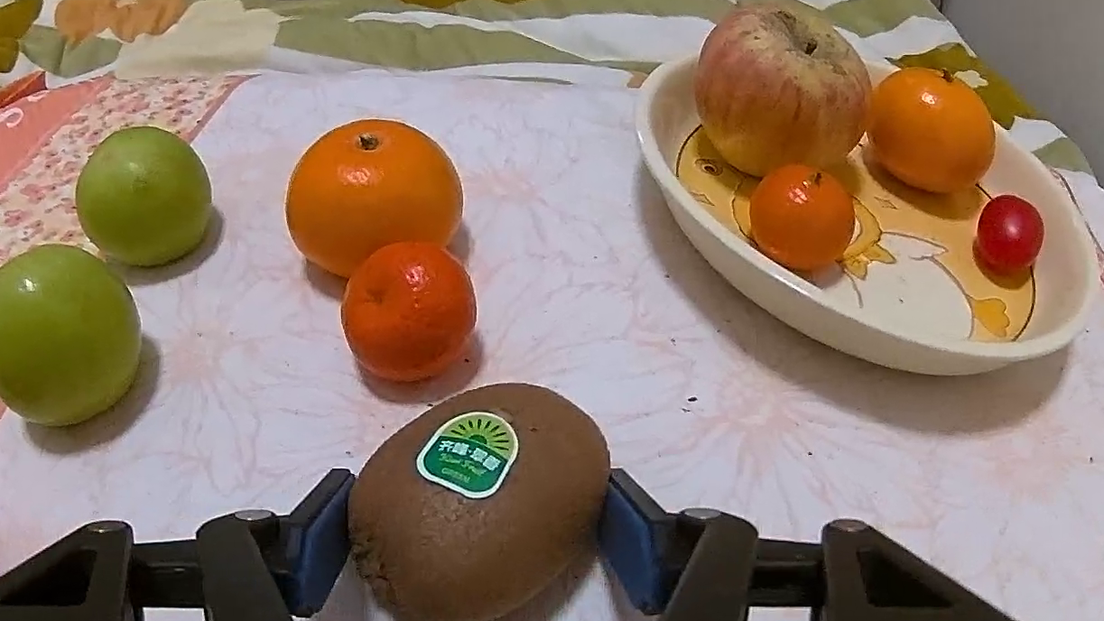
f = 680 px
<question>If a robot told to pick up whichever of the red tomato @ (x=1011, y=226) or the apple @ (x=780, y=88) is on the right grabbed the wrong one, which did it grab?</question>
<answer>the apple</answer>
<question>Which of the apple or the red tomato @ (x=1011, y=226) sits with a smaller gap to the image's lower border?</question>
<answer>the red tomato</answer>
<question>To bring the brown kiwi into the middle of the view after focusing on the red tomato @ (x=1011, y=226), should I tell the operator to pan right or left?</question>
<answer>left</answer>
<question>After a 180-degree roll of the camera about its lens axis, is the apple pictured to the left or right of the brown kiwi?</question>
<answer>left</answer>
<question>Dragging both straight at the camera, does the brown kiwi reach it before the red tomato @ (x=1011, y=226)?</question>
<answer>yes</answer>
